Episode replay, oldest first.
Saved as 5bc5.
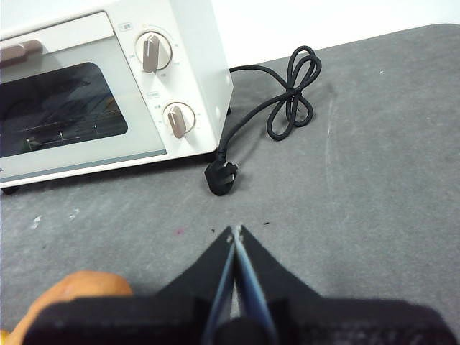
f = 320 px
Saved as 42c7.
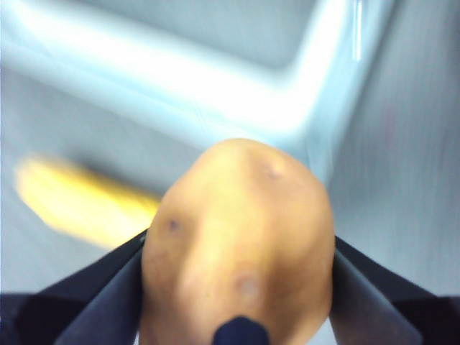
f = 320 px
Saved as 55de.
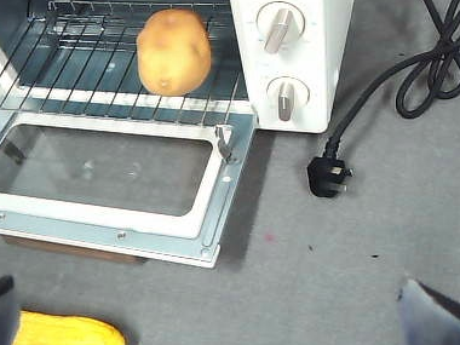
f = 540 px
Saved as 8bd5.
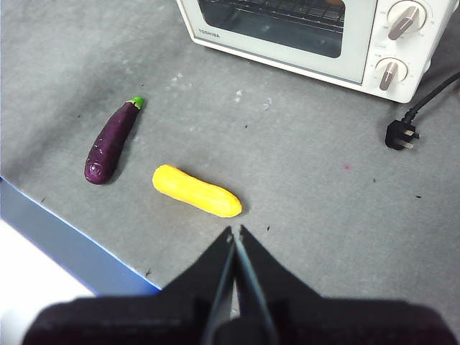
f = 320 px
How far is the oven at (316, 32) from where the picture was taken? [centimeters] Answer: 41.2 cm
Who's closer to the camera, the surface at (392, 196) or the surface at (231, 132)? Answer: the surface at (392, 196)
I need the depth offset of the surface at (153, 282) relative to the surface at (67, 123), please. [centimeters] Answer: -15.5 cm
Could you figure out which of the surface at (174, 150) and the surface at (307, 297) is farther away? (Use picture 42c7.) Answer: the surface at (174, 150)
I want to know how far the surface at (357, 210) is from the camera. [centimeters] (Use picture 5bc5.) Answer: 29.2 cm
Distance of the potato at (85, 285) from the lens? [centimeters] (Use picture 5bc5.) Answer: 22.2 cm
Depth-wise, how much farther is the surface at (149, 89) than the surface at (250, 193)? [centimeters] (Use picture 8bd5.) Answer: 12.7 cm
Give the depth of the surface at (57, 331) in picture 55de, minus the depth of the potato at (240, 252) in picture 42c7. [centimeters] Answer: 34.1 cm
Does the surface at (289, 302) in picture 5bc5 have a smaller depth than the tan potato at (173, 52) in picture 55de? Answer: yes
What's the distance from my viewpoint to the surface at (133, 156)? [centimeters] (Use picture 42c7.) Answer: 25.8 cm
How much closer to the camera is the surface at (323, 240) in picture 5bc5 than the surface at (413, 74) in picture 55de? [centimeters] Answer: 26.2 cm
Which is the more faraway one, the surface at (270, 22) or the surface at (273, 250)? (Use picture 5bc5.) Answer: the surface at (270, 22)
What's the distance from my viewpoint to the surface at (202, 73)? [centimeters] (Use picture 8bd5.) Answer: 56.0 cm
